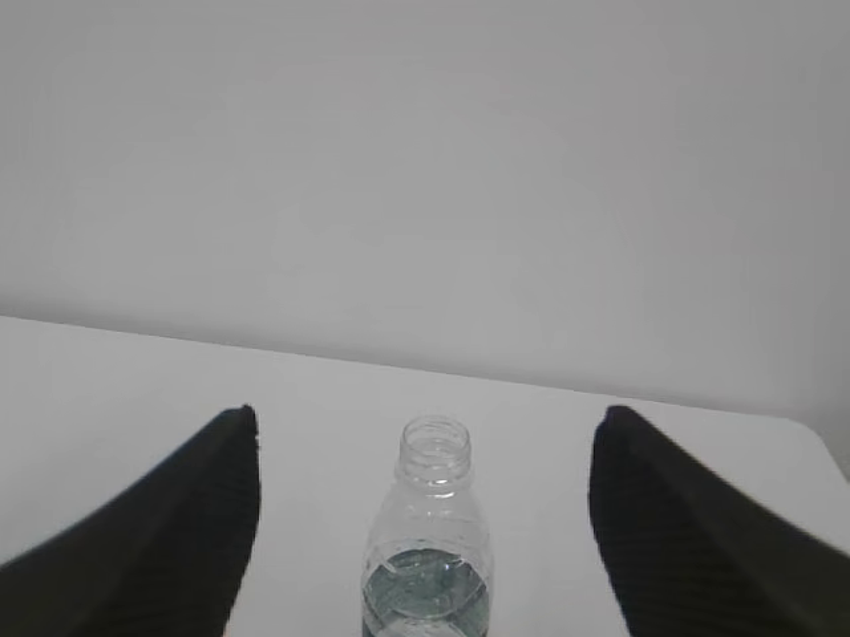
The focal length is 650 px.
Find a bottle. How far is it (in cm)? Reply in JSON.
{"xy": [426, 583], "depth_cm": 27.2}
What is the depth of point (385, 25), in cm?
51.5
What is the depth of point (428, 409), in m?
0.577
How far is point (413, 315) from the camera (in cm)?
63.2
